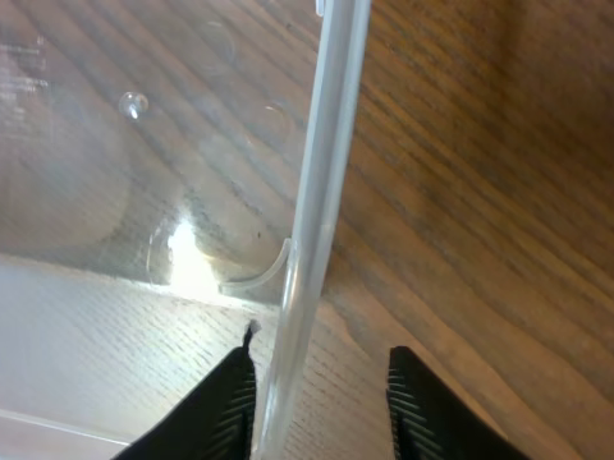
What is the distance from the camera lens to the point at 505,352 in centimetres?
17.2

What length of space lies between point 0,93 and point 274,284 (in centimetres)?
15.3

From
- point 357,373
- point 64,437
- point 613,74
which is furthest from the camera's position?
point 64,437

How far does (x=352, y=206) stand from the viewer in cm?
17.4

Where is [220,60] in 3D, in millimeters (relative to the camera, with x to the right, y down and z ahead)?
(-36, -70, 172)

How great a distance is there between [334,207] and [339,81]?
0.168ft

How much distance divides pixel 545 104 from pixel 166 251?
0.556 feet

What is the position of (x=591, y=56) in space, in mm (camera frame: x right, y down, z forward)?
(106, -64, 149)

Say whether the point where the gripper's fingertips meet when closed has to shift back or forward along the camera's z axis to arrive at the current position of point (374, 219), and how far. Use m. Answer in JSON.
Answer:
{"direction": "forward", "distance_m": 0.078}

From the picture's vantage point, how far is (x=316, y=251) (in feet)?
0.587

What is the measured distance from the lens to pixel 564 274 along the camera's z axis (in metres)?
0.163

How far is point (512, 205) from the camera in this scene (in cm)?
16.3

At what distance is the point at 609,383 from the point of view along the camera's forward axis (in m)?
0.167

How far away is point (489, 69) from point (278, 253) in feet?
0.368

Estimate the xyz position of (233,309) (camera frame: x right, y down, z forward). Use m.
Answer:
(-0.033, 0.036, 0.190)

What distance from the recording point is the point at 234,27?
169mm

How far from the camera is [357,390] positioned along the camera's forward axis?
0.187 m

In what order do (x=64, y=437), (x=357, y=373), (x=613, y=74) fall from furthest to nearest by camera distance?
(x=64, y=437) → (x=357, y=373) → (x=613, y=74)

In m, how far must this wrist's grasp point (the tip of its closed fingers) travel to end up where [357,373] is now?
0.098

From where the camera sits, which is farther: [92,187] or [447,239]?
[92,187]

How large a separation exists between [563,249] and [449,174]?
5.5cm

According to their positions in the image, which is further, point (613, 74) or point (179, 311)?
point (179, 311)

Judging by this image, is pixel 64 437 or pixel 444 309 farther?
pixel 64 437

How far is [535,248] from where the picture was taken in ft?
0.537

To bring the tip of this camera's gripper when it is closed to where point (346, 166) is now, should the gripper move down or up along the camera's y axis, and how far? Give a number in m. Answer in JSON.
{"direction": "up", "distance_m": 0.061}

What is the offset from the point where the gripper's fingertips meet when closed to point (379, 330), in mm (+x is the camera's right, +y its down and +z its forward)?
(29, 9, 86)

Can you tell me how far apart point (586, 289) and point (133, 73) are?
8.24 inches
